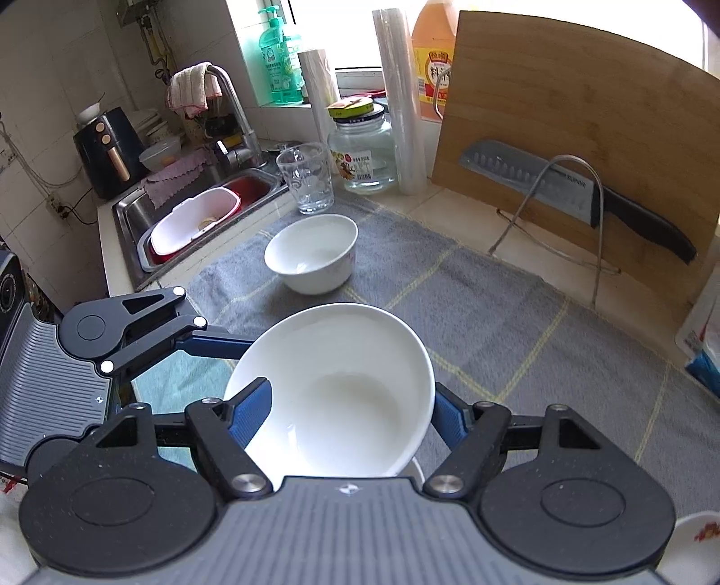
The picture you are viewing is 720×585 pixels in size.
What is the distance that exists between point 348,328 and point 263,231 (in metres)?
0.396

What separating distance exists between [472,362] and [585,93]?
0.311 meters

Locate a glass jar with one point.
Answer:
(365, 153)

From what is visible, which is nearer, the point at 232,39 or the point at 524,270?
the point at 524,270

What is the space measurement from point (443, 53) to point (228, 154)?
0.538 meters

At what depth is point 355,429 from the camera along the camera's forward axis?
0.152 metres

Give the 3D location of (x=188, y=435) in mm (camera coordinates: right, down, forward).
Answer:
(-46, 37, 84)

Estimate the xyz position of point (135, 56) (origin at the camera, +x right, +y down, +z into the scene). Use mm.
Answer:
(-1159, -1375, 1160)

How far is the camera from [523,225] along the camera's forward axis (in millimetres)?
406

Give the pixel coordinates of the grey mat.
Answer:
[495, 315]

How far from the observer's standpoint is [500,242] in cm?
39.3

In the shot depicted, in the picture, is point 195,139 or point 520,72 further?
point 195,139

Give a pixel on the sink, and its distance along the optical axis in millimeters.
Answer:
(198, 212), 707 millimeters

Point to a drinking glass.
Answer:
[308,182]

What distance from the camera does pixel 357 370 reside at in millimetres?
166

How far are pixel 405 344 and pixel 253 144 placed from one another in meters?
0.730

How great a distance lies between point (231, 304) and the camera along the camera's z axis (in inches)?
15.92

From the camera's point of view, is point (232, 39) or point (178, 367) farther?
point (232, 39)

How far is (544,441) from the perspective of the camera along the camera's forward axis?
6.8 centimetres

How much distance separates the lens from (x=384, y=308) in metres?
0.368

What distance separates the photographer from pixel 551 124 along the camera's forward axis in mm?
271
